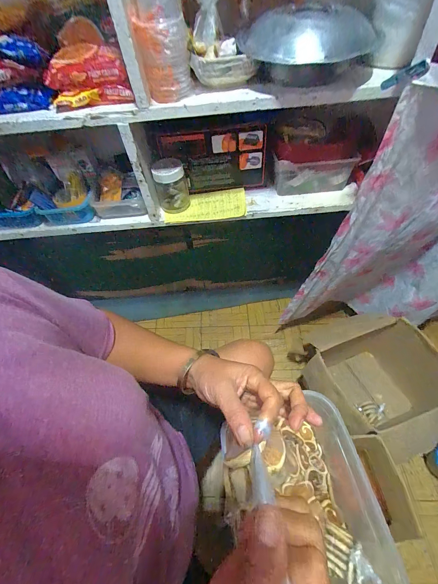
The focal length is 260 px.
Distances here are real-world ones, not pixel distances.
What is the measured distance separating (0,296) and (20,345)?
0.141 ft

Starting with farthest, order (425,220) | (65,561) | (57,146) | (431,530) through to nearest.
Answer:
(431,530) → (57,146) → (425,220) → (65,561)

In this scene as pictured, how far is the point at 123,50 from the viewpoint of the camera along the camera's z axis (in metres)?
0.399

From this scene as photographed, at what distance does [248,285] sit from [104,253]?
664 mm

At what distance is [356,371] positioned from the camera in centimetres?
99.2

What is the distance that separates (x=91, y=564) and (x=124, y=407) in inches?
4.25

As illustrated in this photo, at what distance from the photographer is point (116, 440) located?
0.239 metres

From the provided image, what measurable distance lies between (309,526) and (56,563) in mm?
168

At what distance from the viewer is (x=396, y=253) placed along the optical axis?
0.674 meters

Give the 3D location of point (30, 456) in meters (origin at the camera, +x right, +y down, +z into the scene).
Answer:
(-0.133, 0.116, 0.180)

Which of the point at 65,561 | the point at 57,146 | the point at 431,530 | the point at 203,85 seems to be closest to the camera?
the point at 65,561

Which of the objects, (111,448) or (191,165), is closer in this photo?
(111,448)

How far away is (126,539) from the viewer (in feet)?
0.727

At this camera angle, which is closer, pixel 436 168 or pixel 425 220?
pixel 436 168

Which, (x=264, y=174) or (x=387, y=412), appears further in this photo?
(x=387, y=412)

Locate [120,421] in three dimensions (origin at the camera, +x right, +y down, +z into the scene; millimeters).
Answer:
(-94, 124, 246)

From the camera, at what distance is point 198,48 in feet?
1.354

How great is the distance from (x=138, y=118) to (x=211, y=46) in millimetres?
166

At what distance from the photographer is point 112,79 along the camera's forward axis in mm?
422

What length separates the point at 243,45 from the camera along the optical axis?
41.9cm

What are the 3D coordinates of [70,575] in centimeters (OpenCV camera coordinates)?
(-10.0, 19.2, 17.3)

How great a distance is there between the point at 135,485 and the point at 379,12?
706 mm

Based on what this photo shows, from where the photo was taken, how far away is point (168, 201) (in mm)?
616
